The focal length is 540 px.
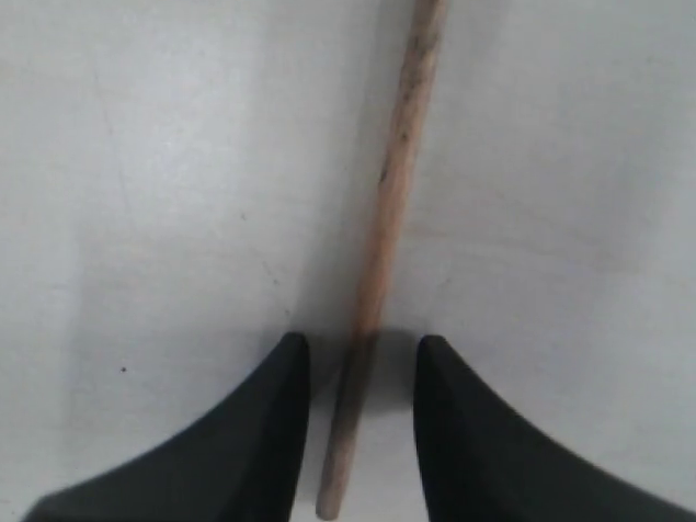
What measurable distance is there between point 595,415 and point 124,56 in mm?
129

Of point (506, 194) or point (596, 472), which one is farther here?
point (506, 194)

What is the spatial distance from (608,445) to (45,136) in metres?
0.143

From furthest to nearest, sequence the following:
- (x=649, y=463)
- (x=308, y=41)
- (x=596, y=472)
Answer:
(x=649, y=463) → (x=308, y=41) → (x=596, y=472)

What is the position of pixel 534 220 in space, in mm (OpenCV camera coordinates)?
(39, -8, 114)

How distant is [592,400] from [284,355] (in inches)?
2.95

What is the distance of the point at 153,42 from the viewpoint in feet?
0.336

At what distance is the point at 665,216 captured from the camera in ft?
0.376

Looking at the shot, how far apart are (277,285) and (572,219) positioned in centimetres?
6.4

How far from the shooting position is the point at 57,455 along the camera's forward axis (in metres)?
0.131

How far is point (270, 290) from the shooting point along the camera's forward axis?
119mm

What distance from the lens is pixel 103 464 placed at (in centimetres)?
13.2

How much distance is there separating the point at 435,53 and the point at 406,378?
71 mm

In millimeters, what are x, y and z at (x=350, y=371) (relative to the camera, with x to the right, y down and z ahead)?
(0, 25, 123)

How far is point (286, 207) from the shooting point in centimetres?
11.3

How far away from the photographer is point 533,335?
0.123 metres

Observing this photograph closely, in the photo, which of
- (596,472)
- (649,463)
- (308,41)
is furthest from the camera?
(649,463)

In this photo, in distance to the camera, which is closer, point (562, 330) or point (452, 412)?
point (452, 412)

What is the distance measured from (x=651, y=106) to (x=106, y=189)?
11.1cm

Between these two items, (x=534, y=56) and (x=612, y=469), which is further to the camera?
(x=612, y=469)

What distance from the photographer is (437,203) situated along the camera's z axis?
11.3 cm

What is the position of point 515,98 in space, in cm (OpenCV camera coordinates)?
(3.3, -3.2, 10.7)

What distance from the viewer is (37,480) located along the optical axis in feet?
0.435
